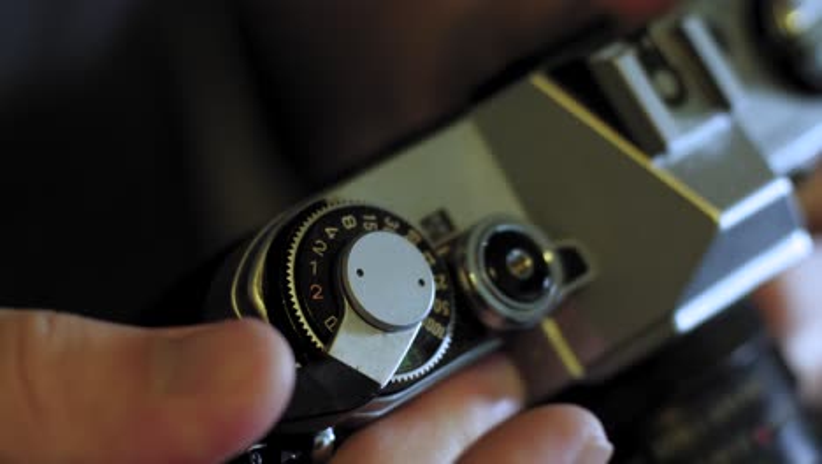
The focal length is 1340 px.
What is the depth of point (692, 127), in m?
0.213
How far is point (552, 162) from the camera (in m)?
0.212
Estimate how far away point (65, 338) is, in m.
0.164
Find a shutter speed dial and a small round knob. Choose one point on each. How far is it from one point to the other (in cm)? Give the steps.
Shutter speed dial: at (360, 282), depth ≈ 17.9 cm
Small round knob: at (510, 273), depth ≈ 19.9 cm
Difference in the image plane ≈ 2.1 cm
Depth difference = 19.9 − 17.9 = 2.0 cm
Straight-line distance = √(difference in the image plane² + depth difference²) = √(2.1² + 2.0²) = 2.9 cm
